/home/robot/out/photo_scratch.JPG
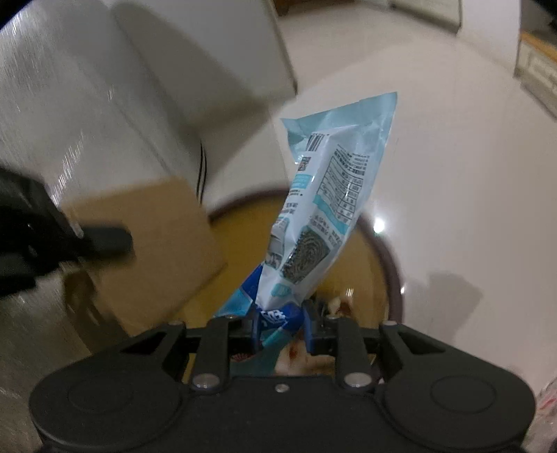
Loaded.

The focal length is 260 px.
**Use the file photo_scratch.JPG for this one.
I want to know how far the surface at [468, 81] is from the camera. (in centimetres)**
66.5 centimetres

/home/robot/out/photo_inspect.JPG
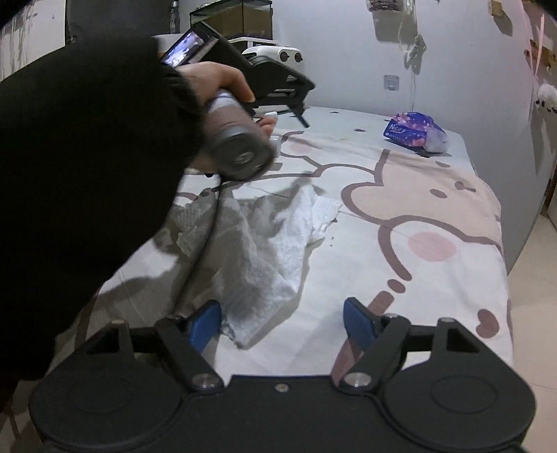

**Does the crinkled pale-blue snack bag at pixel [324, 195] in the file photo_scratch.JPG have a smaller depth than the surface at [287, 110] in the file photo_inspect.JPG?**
yes

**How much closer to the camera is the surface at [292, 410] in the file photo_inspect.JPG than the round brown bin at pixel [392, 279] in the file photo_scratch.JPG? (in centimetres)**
14.8 centimetres

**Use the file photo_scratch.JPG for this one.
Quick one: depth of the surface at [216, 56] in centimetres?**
66.1 centimetres

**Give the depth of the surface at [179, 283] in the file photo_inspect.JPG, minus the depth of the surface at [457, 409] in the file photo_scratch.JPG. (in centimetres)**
14.4 centimetres

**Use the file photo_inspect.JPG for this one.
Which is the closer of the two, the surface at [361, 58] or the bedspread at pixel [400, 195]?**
the bedspread at pixel [400, 195]

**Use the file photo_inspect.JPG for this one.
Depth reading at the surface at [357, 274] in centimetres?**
18.7 centimetres

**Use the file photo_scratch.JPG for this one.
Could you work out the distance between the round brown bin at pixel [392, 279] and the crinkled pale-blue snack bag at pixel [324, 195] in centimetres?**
11.6 centimetres

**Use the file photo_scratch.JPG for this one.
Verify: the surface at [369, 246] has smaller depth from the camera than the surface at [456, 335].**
yes

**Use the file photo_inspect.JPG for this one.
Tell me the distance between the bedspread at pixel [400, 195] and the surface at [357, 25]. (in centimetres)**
81.7 centimetres

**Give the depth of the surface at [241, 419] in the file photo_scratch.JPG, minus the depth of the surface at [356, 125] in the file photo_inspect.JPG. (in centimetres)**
-57.7 centimetres

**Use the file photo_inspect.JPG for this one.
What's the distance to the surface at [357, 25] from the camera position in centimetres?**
66.0 centimetres

